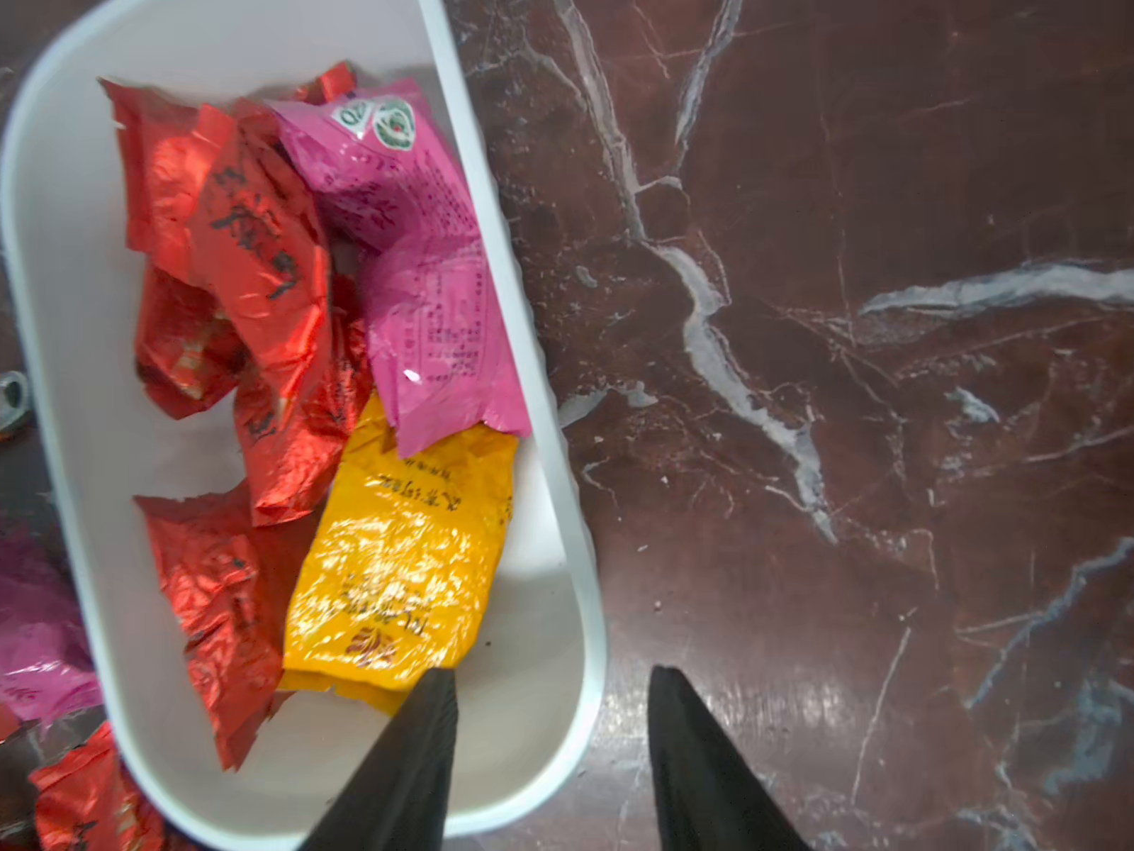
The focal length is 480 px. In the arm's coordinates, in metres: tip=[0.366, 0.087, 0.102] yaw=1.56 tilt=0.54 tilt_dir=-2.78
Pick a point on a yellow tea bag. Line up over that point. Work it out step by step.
Yellow tea bag: pixel (395, 567)
Going straight down, the gripper lands at: (571, 642)
Offset right in the image: about -0.064 m
Offset up in the image: about 0.006 m
Image right, in the arm's axes = (cos(yaw), sin(yaw)) = (cos(1.56), sin(1.56)) = (0.011, 1.000)
Image up, in the arm's axes = (-sin(yaw), cos(yaw)) = (-1.000, 0.011)
Move = offset right * image right + offset up * image up = -0.064 * (0.011, 1.000) + 0.006 * (-1.000, 0.011) = (-0.007, -0.064) m
Target = tip + move = (0.366, 0.087) + (-0.007, -0.064) = (0.359, 0.023) m
Length of the move = sqrt((-0.007)^2 + (-0.064)^2) = 0.064 m
Lined up to begin with (within 0.02 m)? 0.064 >= 0.02, so no
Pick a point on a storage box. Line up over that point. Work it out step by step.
Storage box: pixel (79, 310)
Going straight down, the gripper lands at: (571, 642)
Offset right in the image: about -0.176 m
Offset up in the image: about 0.087 m
Image right, in the arm's axes = (cos(yaw), sin(yaw)) = (cos(1.56), sin(1.56)) = (0.011, 1.000)
Image up, in the arm's axes = (-sin(yaw), cos(yaw)) = (-1.000, 0.011)
Move = offset right * image right + offset up * image up = -0.176 * (0.011, 1.000) + 0.087 * (-1.000, 0.011) = (-0.089, -0.175) m
Target = tip + move = (0.366, 0.087) + (-0.089, -0.175) = (0.277, -0.088) m
Length of the move = sqrt((-0.089)^2 + (-0.175)^2) = 0.196 m
Lined up to begin with (within 0.02 m)? 0.196 >= 0.02, so no
